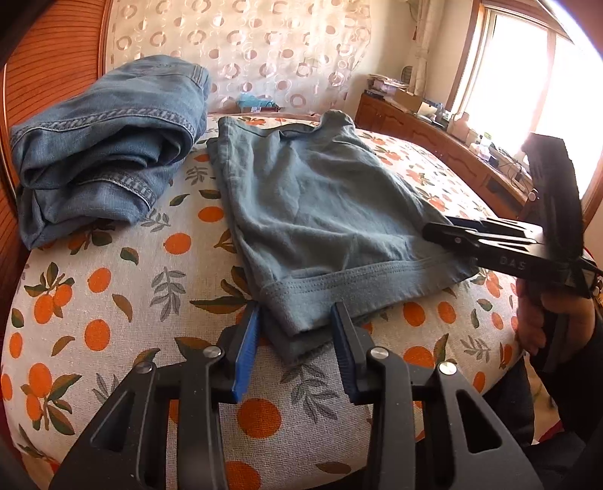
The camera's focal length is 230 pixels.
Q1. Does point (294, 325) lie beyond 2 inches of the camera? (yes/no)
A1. Yes.

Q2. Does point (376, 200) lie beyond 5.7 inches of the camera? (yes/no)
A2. Yes.

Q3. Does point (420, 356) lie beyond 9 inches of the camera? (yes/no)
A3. No.

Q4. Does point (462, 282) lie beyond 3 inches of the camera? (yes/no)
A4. Yes.

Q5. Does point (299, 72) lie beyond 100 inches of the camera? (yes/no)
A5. No.

